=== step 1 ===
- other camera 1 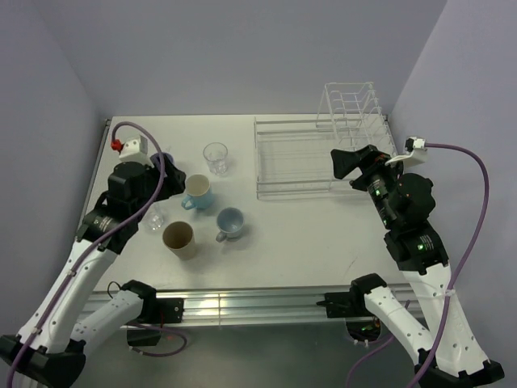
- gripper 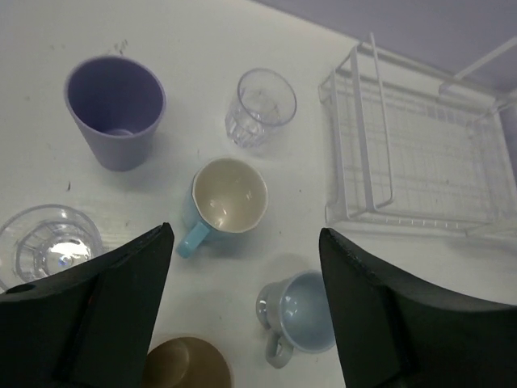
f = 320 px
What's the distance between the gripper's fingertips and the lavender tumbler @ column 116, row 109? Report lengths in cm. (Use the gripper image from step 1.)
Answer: about 30.1 cm
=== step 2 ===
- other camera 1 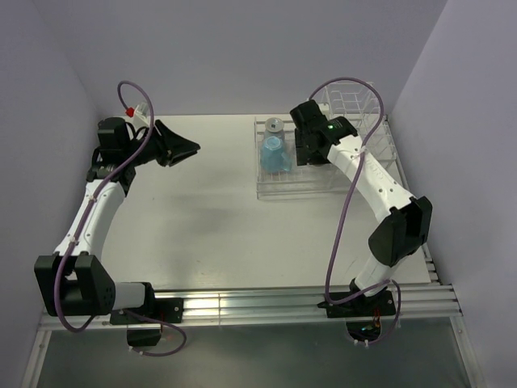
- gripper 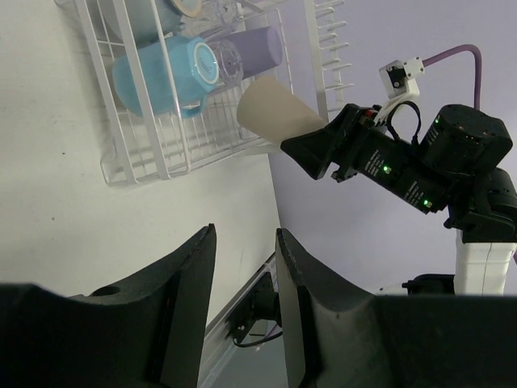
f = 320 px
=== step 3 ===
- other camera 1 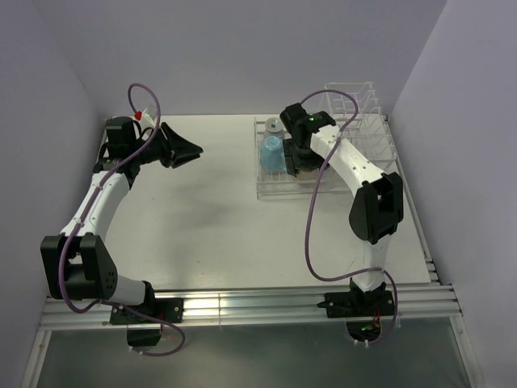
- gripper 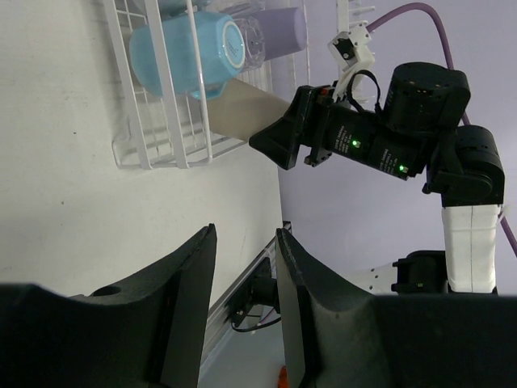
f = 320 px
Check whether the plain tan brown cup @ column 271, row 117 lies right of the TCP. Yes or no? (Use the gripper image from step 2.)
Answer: yes
